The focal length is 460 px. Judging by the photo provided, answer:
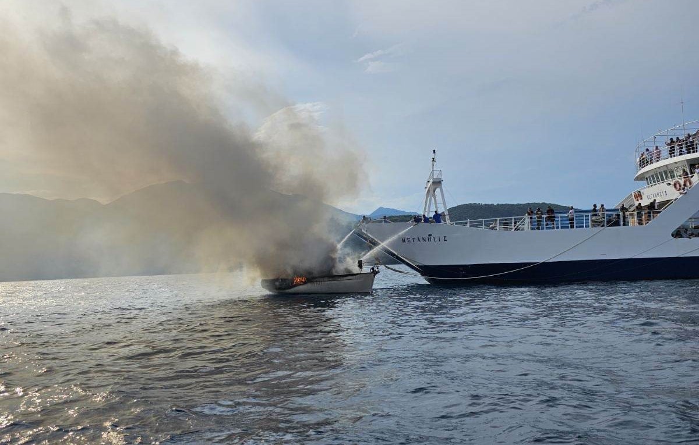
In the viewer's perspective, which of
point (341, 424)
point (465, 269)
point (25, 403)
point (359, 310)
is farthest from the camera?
point (465, 269)

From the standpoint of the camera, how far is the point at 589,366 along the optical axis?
12.4 meters

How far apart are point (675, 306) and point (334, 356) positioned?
1869 cm

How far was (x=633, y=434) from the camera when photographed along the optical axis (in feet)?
25.7

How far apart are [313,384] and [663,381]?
826 cm

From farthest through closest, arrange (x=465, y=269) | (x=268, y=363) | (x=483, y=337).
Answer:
(x=465, y=269)
(x=483, y=337)
(x=268, y=363)

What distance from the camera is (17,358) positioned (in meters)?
16.6

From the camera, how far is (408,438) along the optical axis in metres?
8.03

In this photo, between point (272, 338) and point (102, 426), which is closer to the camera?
point (102, 426)

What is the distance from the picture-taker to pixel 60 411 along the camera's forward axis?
9.88 metres

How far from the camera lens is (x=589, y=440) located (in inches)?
301

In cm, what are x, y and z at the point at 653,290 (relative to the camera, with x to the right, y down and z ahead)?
(2015, 451, 3062)

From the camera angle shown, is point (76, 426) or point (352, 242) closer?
point (76, 426)

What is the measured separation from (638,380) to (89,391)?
43.6 ft

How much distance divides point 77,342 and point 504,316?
1943 cm

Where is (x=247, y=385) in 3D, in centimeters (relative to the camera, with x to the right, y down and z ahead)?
(-253, 404, 1147)

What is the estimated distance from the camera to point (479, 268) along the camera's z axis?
3916 cm

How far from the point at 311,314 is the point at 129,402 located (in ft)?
52.5

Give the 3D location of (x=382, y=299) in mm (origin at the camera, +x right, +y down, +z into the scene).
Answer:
(2441, 5702, 34312)

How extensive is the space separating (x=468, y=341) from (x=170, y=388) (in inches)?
393

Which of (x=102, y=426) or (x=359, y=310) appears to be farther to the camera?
(x=359, y=310)

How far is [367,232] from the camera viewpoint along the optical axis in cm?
4138

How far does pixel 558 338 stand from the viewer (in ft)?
53.7
